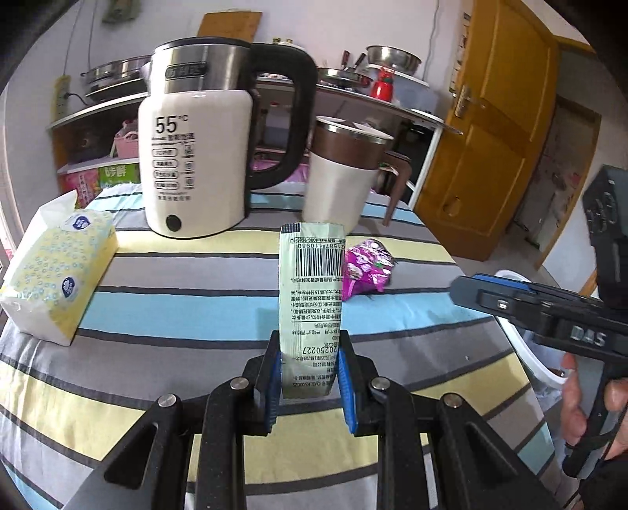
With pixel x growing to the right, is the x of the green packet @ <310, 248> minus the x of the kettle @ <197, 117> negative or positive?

positive

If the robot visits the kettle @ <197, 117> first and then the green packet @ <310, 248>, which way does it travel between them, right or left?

right

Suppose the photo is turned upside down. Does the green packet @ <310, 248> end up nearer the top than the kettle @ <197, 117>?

yes

